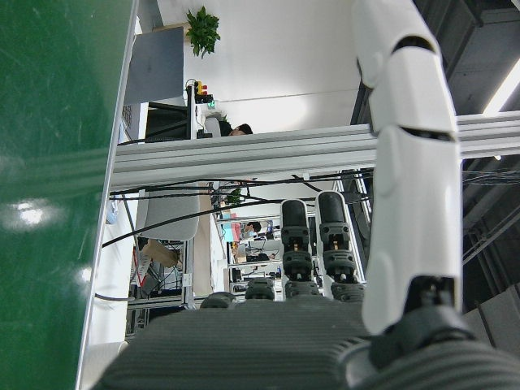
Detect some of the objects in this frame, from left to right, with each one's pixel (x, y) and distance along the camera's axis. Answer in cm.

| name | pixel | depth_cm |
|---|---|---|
| gray partition panel | [155, 73] | 119.9 |
| aluminum profile beam | [354, 146] | 53.1 |

